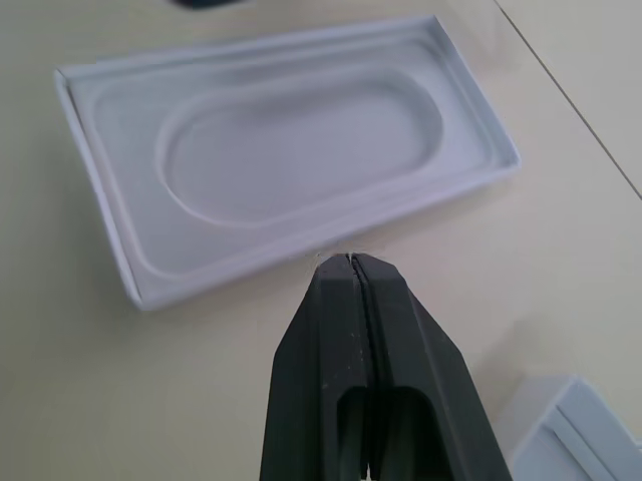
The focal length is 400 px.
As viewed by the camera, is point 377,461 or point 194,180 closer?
point 377,461

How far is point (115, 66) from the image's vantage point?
167 millimetres

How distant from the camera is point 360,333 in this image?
0.219 ft

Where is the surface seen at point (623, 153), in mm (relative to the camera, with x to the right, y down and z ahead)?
(208, -59, 265)

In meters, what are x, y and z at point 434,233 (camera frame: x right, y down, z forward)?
(0.058, -0.003, 0.194)

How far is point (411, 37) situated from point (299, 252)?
153mm

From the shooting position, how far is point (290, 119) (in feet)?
0.627

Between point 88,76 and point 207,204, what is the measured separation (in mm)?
74

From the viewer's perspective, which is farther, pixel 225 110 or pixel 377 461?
pixel 225 110

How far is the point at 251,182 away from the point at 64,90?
0.083m

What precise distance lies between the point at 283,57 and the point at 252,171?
66 millimetres

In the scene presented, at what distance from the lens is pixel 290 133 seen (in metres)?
0.188

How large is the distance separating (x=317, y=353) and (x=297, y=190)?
0.399 feet

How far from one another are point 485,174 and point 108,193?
0.184 metres

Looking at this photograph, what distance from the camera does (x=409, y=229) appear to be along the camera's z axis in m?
0.189

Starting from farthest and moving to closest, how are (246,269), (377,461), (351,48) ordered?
(351,48) > (246,269) > (377,461)

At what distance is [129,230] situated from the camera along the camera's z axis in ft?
0.486

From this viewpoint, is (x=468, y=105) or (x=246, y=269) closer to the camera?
(x=246, y=269)

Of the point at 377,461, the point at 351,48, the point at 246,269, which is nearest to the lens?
the point at 377,461

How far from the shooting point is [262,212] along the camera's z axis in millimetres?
169

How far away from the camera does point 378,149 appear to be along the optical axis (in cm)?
20.0

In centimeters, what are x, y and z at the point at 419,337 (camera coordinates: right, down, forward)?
(1.7, 1.6, 6.4)

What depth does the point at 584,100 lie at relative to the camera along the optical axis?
0.274 metres
